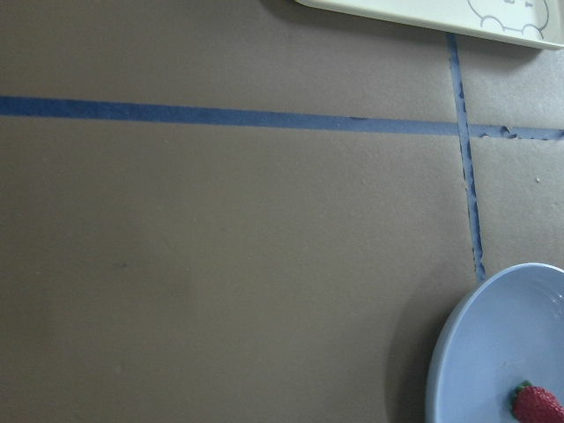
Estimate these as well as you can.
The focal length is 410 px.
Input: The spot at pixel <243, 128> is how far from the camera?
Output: 9.8 inches
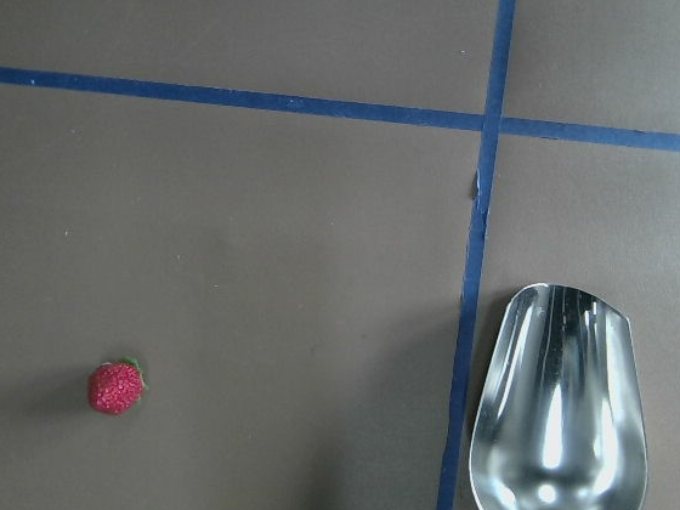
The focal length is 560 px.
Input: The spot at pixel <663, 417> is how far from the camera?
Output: 13.2 inches
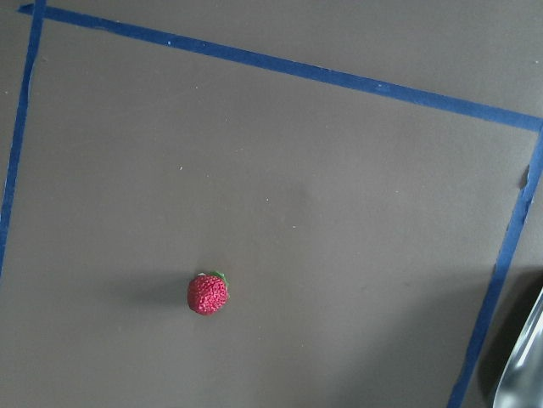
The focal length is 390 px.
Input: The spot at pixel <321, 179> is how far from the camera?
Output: 11.7 inches
